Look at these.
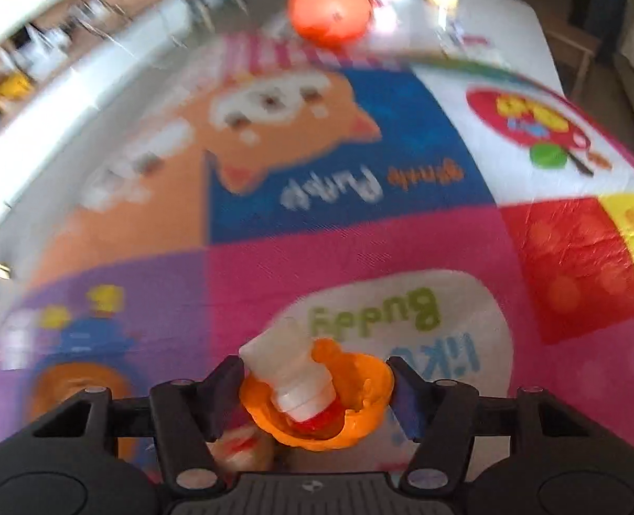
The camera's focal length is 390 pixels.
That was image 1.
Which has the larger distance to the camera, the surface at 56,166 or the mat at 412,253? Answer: surface at 56,166
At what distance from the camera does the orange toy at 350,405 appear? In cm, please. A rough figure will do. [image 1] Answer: 12
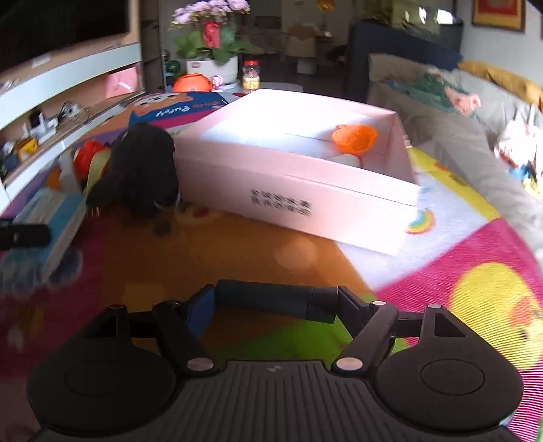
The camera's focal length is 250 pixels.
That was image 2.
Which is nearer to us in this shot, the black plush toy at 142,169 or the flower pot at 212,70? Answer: black plush toy
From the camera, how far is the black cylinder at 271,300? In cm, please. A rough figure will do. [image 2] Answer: 12
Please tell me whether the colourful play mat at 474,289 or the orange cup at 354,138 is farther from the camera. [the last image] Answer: orange cup
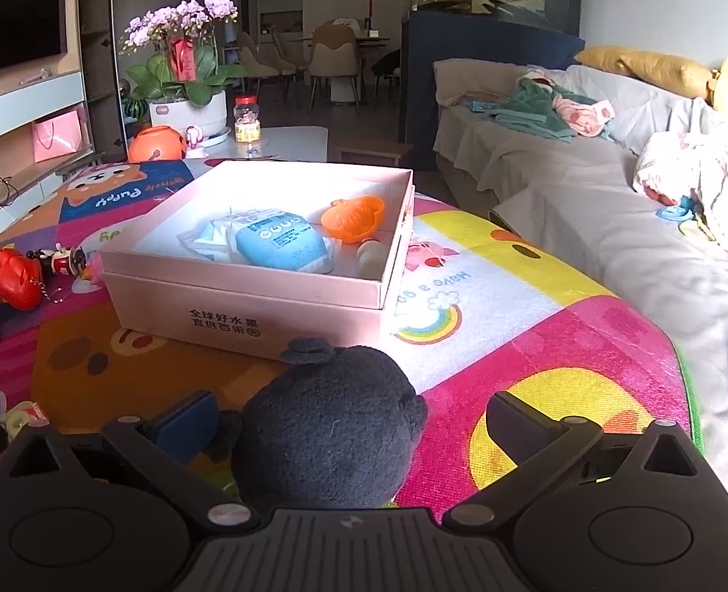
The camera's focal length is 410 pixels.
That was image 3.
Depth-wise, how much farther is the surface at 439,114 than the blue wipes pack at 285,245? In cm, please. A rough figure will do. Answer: 149
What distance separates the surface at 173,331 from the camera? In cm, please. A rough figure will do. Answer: 26
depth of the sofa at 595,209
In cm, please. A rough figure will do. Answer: 72
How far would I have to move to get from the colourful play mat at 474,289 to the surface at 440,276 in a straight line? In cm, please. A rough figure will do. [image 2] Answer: 4
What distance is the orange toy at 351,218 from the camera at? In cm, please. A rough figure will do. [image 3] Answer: 38
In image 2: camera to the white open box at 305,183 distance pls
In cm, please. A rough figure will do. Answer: 18
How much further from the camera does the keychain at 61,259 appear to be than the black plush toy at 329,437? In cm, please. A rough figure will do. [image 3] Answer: 20
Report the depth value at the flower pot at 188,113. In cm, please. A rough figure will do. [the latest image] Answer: 106
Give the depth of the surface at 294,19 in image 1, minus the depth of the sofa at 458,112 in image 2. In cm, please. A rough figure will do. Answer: -39
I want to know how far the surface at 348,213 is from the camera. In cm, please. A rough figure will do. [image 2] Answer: 18
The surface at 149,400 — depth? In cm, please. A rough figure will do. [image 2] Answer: 4
